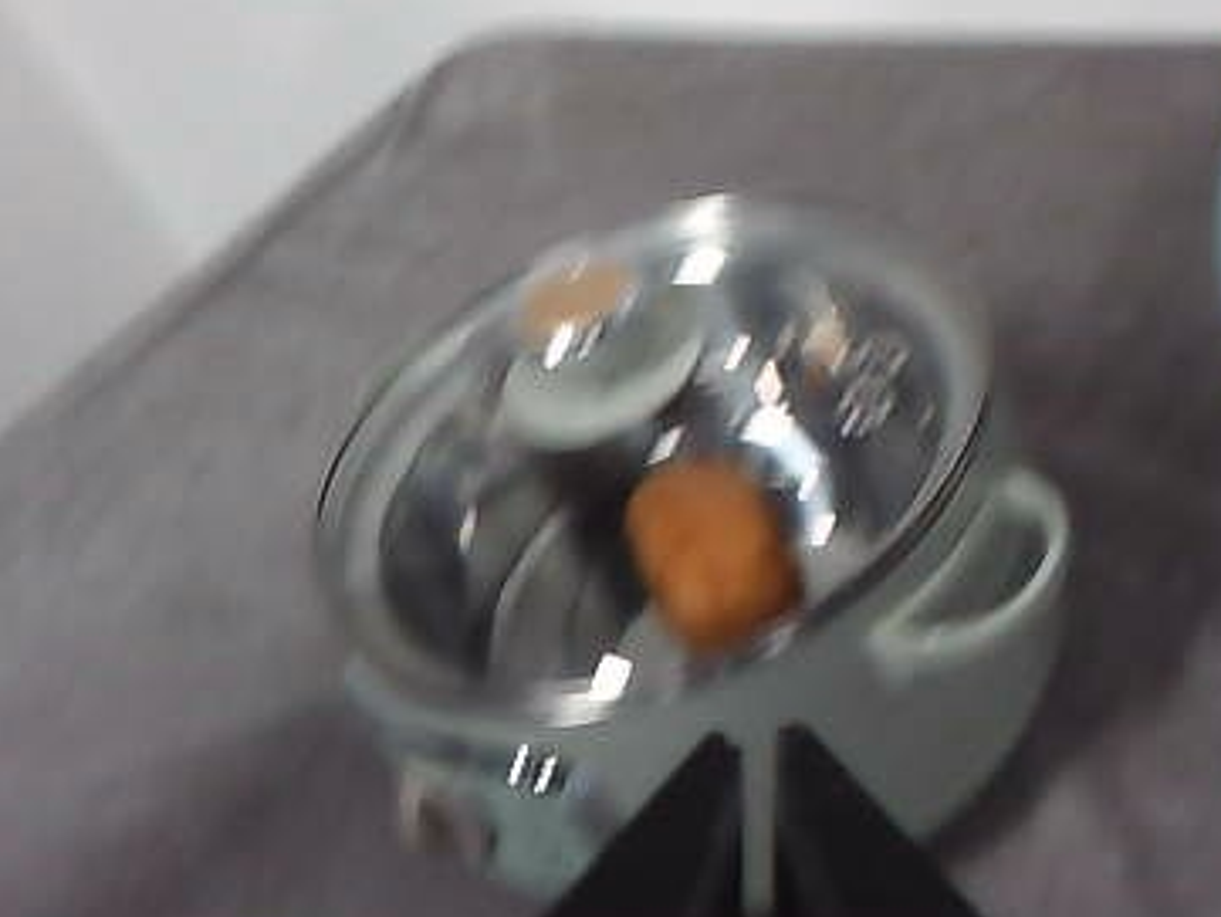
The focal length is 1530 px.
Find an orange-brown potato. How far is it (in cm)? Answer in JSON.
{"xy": [705, 536], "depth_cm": 52.1}
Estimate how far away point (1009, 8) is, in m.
0.907
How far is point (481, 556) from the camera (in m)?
0.550
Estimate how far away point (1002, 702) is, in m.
0.479
